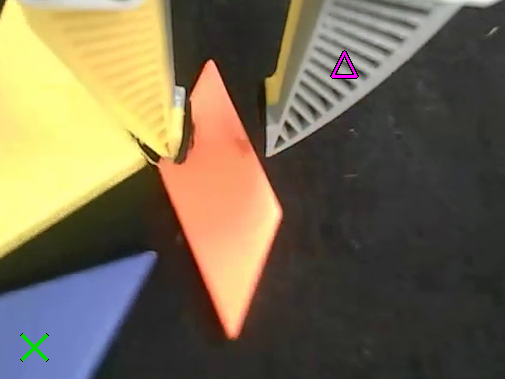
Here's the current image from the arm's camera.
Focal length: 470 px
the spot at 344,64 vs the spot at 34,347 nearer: spot at 344,64
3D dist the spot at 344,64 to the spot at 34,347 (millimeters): 101
